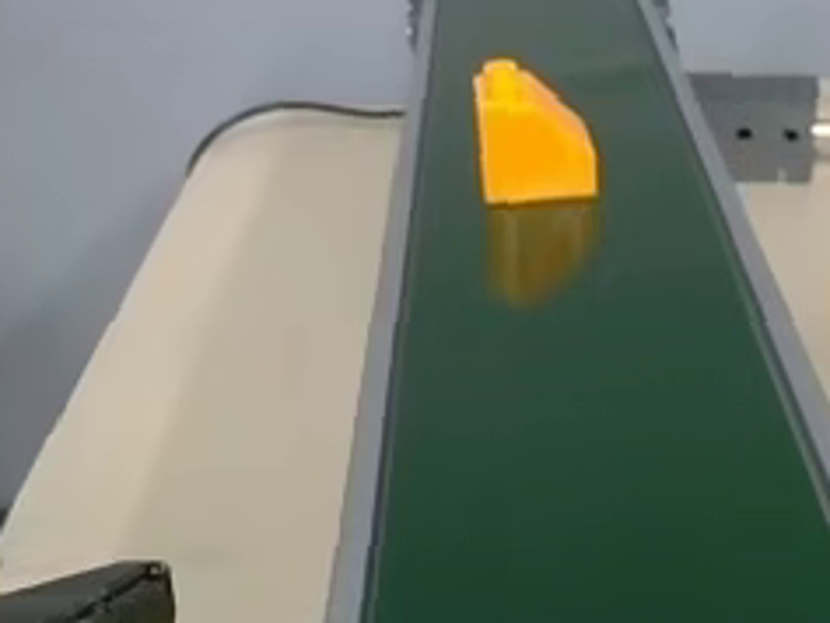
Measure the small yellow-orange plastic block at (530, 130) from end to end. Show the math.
True size ~ 2.9 cm
Opposite edges: (477, 134), (586, 126)
Size in pixels = sqrt((586 - 477)**2 + (134 - 126)**2) = 109 px
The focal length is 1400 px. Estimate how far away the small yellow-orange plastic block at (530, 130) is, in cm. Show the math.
Distance from the camera = focal length * true size / size in pixels = 1400 * 2.9 / 109 = 37.2 cm
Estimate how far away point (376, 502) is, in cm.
23.5
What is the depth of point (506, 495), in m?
0.237
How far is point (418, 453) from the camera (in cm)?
25.0
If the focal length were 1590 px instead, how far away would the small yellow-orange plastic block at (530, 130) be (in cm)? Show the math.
Distance from the camera = focal length * true size / size in pixels = 1590 * 2.9 / 109 = 42.3 cm
